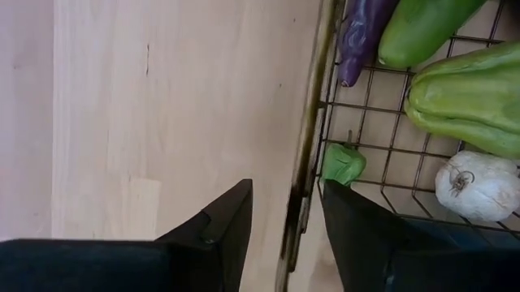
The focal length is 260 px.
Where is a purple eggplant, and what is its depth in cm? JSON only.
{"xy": [361, 36], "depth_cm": 17.5}
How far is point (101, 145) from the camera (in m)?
0.214
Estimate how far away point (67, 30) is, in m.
0.197
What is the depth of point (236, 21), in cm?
19.1
